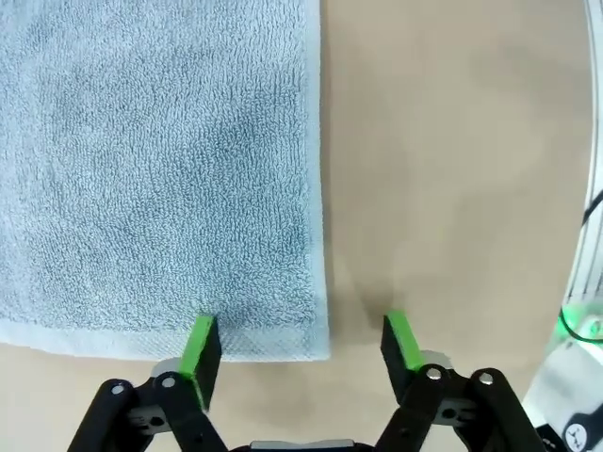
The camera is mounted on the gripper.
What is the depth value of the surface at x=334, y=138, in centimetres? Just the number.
12.5
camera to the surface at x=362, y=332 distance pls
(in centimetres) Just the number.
15.5
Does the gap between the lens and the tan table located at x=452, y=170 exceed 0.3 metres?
nope
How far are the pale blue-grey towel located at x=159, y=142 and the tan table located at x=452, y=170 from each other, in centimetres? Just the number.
11.9
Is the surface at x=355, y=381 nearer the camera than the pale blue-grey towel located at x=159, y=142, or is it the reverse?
pale blue-grey towel located at x=159, y=142
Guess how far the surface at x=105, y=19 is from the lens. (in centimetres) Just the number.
10.4
